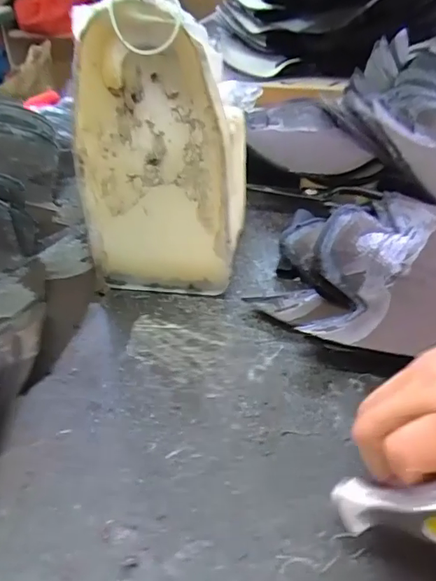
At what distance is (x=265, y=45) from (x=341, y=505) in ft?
2.744

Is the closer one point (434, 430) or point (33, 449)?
point (434, 430)

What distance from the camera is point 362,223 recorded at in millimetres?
410

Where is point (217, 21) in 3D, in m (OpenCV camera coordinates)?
(-0.001, -0.487, 0.909)

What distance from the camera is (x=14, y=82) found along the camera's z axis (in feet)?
6.615

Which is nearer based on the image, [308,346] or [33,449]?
[33,449]

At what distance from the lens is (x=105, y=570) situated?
23.7cm

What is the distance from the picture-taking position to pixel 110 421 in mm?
310

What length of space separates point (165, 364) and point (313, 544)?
15.2cm

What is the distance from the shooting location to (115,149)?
1.172ft

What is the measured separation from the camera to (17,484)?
0.910 feet

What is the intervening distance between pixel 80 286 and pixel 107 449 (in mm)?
165

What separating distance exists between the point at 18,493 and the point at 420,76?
2.304 ft

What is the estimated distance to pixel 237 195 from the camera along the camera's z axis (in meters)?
0.440

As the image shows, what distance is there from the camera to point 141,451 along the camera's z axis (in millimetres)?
292

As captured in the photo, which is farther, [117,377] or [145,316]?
[145,316]

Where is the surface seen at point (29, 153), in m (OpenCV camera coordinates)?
(-0.166, -0.120, 0.443)

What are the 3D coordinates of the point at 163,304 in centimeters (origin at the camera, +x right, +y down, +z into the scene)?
(-4.4, 1.1, 40.3)

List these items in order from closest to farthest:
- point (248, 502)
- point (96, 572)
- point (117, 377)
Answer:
1. point (96, 572)
2. point (248, 502)
3. point (117, 377)

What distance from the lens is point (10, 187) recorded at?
0.404 metres

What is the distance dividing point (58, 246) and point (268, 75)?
610mm

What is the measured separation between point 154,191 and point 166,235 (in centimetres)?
4.0

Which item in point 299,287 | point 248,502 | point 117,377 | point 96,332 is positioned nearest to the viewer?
point 248,502
